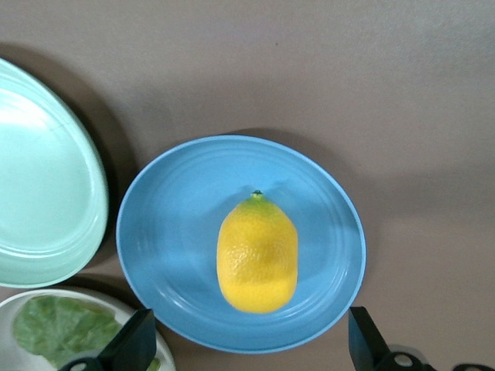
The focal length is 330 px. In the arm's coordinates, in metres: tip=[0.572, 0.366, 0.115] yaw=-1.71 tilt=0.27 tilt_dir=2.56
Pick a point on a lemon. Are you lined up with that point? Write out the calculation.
Lemon: at (258, 242)
Going straight down, the gripper lands at: (267, 251)
Gap right in the picture ≈ -0.006 m
Gap up in the picture ≈ 0.006 m
Picture right, in the arm's axes = (cos(yaw), sin(yaw)) = (cos(-1.71), sin(-1.71)) = (-0.139, -0.990)
Picture up, in the arm's axes = (-sin(yaw), cos(yaw)) = (0.990, -0.139)
Move = gap right * picture right + gap up * picture up = -0.006 * (-0.139, -0.990) + 0.006 * (0.990, -0.139) = (0.007, 0.005) m
Target = tip + move = (0.572, 0.366) + (0.007, 0.005) = (0.579, 0.371) m
Length of the move = sqrt(0.007^2 + 0.005^2) = 0.009 m
Lined up (within 0.02 m)? 0.009 < 0.02, so yes
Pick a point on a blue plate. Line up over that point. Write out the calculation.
Blue plate: at (176, 204)
Going straight down, the gripper lands at: (267, 251)
Gap right in the picture ≈ -0.080 m
Gap up in the picture ≈ 0.012 m
Picture right, in the arm's axes = (cos(yaw), sin(yaw)) = (cos(-1.71), sin(-1.71)) = (-0.139, -0.990)
Picture up, in the arm's axes = (-sin(yaw), cos(yaw)) = (0.990, -0.139)
Move = gap right * picture right + gap up * picture up = -0.080 * (-0.139, -0.990) + 0.012 * (0.990, -0.139) = (0.023, 0.078) m
Target = tip + move = (0.572, 0.366) + (0.023, 0.078) = (0.595, 0.444) m
Length of the move = sqrt(0.023^2 + 0.078^2) = 0.081 m
Lined up before moving (within 0.02 m)? 0.081 >= 0.02, so no
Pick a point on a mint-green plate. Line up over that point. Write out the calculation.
Mint-green plate: at (54, 189)
Going straight down, the gripper lands at: (267, 251)
Gap right in the picture ≈ -0.186 m
Gap up in the picture ≈ 0.022 m
Picture right, in the arm's axes = (cos(yaw), sin(yaw)) = (cos(-1.71), sin(-1.71)) = (-0.139, -0.990)
Picture up, in the arm's axes = (-sin(yaw), cos(yaw)) = (0.990, -0.139)
Move = gap right * picture right + gap up * picture up = -0.186 * (-0.139, -0.990) + 0.022 * (0.990, -0.139) = (0.048, 0.181) m
Target = tip + move = (0.572, 0.366) + (0.048, 0.181) = (0.620, 0.547) m
Length of the move = sqrt(0.048^2 + 0.181^2) = 0.187 m
Lined up before moving (within 0.02 m)? 0.187 >= 0.02, so no
